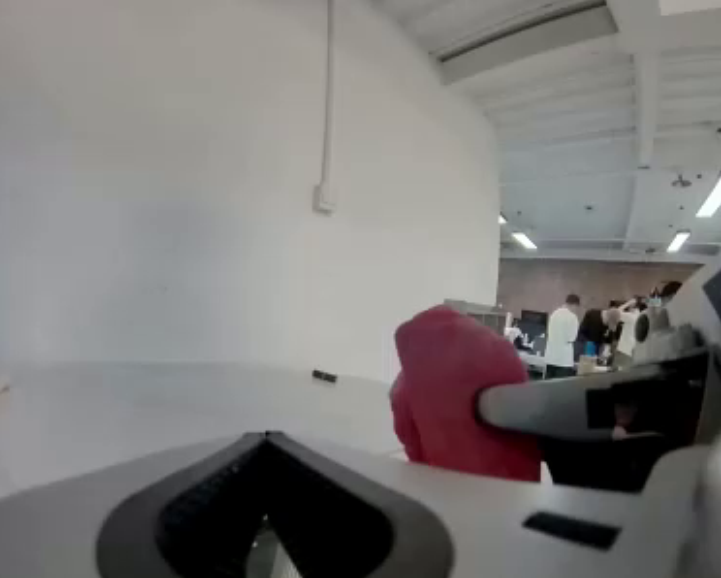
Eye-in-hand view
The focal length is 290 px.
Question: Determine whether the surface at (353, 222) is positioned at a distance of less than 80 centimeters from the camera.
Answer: no

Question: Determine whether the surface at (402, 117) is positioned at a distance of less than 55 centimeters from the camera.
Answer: no

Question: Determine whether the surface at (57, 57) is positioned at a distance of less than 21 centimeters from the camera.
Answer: no

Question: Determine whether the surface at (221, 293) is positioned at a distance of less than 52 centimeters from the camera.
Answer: no

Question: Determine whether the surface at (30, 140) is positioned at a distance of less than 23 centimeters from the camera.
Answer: no

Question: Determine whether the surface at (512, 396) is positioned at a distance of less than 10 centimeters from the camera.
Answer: no

